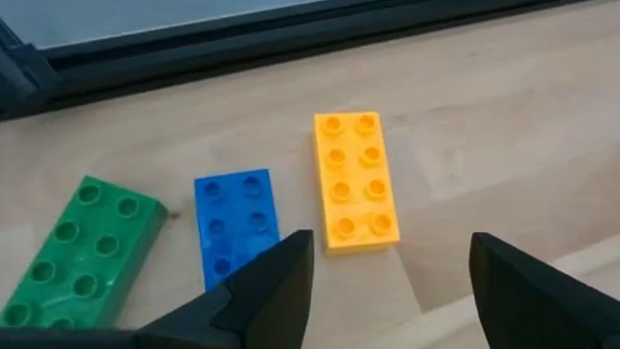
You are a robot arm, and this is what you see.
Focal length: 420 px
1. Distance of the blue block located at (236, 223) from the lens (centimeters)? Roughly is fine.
In this image, the depth of the blue block located at (236, 223) is roughly 18 centimeters.
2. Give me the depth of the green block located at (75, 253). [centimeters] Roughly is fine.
From the lens, the green block located at (75, 253) is about 17 centimeters away.
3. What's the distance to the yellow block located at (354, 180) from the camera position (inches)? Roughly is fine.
In camera coordinates, the yellow block located at (354, 180) has a depth of 7 inches.
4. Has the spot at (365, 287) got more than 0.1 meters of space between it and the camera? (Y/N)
Y
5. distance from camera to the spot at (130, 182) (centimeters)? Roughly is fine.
Along the camera's viewing axis, the spot at (130, 182) is 20 centimeters out.
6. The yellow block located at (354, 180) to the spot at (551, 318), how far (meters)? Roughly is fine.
Taking depth into account, the yellow block located at (354, 180) and the spot at (551, 318) are 0.13 meters apart.
